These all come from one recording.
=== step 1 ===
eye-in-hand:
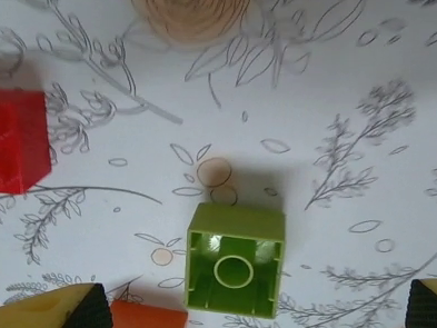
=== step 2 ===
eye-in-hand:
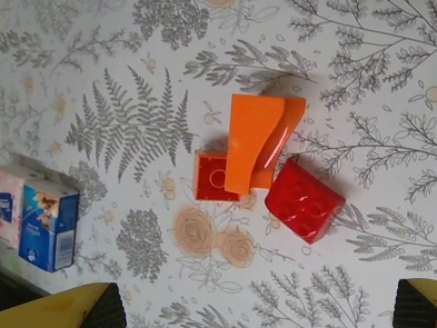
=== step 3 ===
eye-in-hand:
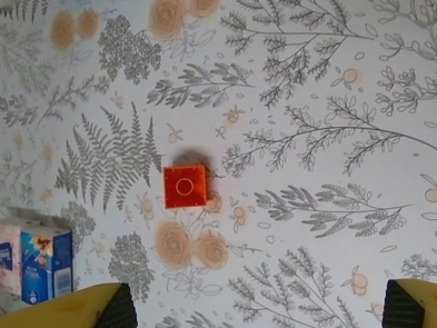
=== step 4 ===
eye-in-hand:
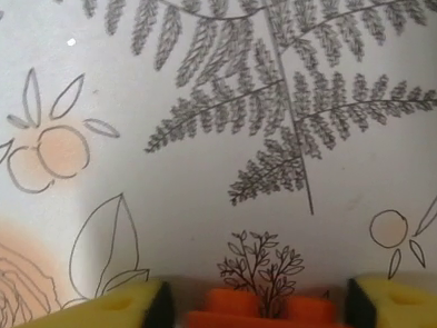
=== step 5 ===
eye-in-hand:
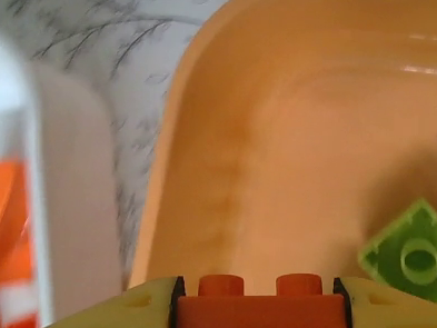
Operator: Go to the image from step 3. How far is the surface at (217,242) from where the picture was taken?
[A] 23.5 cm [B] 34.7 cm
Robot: B
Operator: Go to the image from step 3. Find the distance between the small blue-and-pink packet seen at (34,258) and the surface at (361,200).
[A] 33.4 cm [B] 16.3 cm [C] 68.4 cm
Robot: A
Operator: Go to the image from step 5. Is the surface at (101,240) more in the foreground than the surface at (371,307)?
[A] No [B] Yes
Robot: A
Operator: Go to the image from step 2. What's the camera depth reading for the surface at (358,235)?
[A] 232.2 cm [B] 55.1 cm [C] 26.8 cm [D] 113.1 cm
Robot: C
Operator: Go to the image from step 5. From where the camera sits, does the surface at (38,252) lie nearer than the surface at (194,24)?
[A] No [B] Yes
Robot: B
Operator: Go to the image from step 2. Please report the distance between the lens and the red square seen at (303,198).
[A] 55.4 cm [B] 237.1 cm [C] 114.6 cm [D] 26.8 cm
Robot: D
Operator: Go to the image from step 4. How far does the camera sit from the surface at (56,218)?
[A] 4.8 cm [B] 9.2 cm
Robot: B
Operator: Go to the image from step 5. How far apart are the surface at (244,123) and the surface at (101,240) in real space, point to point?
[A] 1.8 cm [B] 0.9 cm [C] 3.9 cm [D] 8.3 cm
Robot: D
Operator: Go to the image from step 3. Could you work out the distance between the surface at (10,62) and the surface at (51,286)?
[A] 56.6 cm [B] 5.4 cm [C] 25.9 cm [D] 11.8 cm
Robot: C
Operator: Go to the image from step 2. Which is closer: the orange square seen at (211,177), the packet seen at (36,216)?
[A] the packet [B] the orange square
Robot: B
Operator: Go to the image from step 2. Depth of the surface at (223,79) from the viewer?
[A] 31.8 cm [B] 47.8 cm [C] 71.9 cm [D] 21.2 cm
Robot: A
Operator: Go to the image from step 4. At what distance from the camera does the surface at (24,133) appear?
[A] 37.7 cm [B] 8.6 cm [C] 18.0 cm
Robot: B
